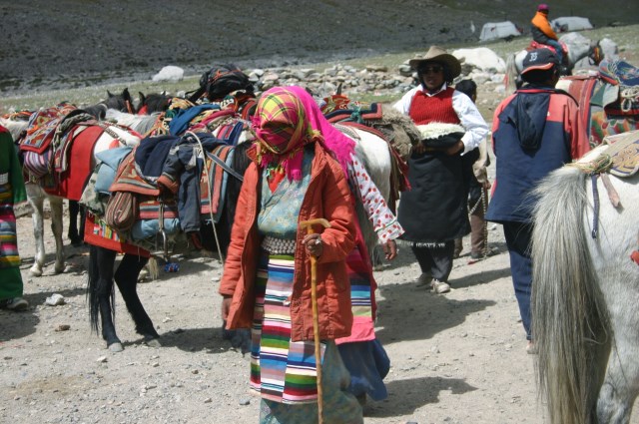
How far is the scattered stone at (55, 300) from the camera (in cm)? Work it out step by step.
Edges: (44, 302), (65, 301)
Actual size ≈ 17.5 cm
Apparent size = sqrt((65 - 44)^2 + (302 - 301)^2) = 21 px
Focal length ≈ 880 px
Distance = focal length * actual size / apparent size = 880 * 17.5 / 21 = 733.3 cm
